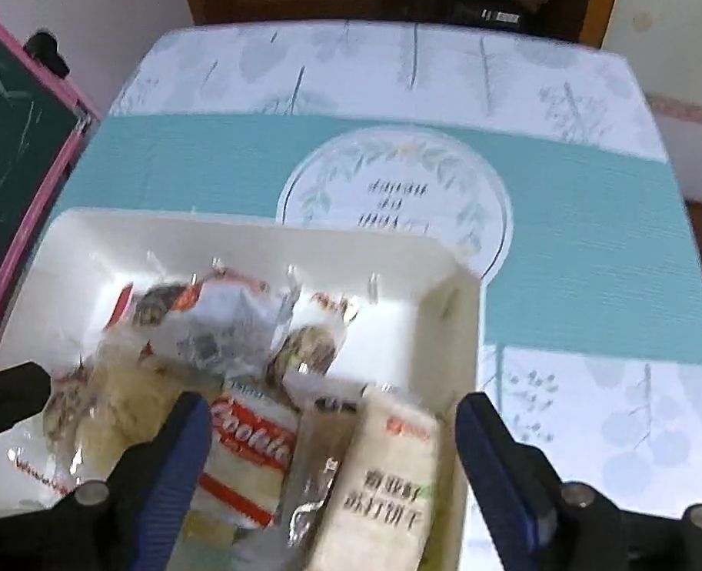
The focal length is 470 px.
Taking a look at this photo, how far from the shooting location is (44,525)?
0.066 meters

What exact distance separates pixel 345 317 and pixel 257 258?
0.079m

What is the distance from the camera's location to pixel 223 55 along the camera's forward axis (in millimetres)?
533

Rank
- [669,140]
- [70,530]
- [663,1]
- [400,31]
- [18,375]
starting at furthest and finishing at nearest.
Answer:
[669,140]
[663,1]
[400,31]
[18,375]
[70,530]

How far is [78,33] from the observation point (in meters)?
0.969

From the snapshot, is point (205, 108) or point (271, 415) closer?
point (271, 415)

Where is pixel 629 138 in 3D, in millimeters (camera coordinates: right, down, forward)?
(304, -158, 429)

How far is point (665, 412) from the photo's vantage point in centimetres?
29.4

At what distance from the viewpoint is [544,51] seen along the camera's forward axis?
506 mm

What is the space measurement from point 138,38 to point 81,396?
55.24 inches

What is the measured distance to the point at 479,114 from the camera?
45.0 centimetres

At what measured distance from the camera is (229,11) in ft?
4.997

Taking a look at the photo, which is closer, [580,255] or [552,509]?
[552,509]

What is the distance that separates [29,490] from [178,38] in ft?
1.933

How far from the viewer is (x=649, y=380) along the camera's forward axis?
0.308 metres

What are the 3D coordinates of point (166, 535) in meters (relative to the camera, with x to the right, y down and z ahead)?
(-0.038, 0.053, 0.083)

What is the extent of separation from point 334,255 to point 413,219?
4.43 inches
